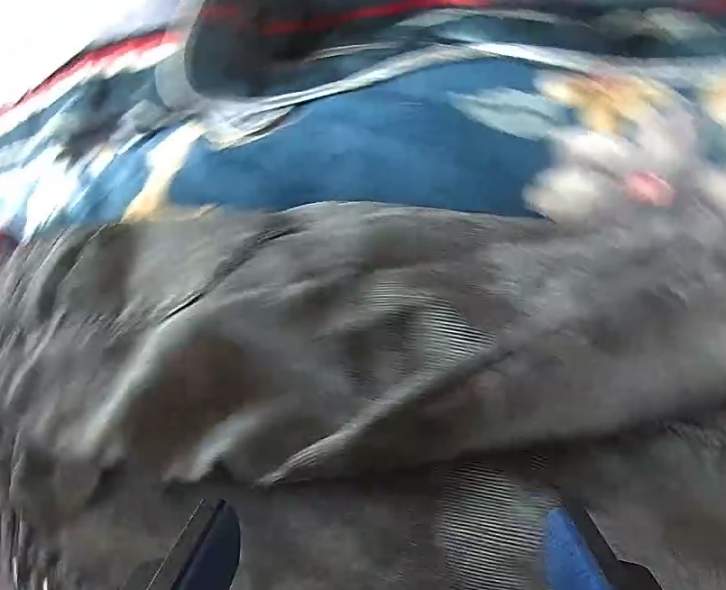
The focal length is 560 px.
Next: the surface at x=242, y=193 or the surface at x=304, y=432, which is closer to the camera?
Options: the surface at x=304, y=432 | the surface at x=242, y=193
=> the surface at x=304, y=432
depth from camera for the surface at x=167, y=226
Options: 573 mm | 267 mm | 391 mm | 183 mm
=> 267 mm
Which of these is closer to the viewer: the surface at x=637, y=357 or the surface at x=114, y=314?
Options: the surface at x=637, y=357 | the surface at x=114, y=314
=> the surface at x=637, y=357
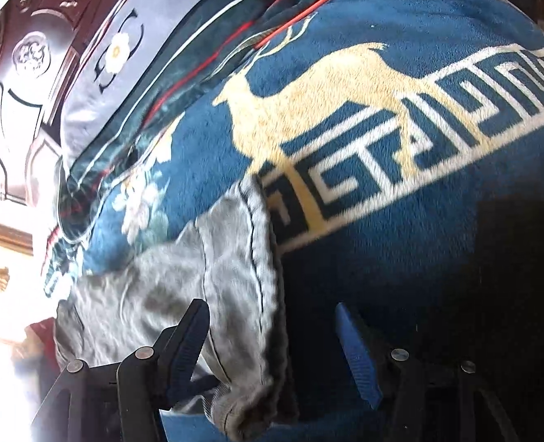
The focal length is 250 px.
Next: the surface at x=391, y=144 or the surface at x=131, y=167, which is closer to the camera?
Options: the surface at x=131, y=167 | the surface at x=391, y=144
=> the surface at x=391, y=144
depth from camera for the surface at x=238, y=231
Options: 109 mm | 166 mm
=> 166 mm
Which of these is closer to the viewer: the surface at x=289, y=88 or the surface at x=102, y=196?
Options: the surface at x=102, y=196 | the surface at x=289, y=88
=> the surface at x=289, y=88
